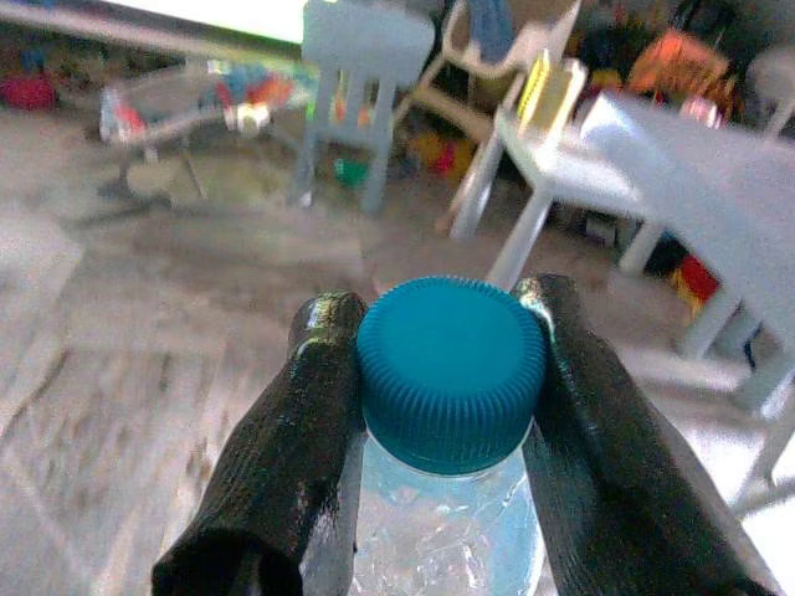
Seen from the camera, the blue cap at pixel (451, 350) lies at a depth of 77 millimeters.
The real-world width of the blue cap at pixel (451, 350) is close to 27 millimeters.
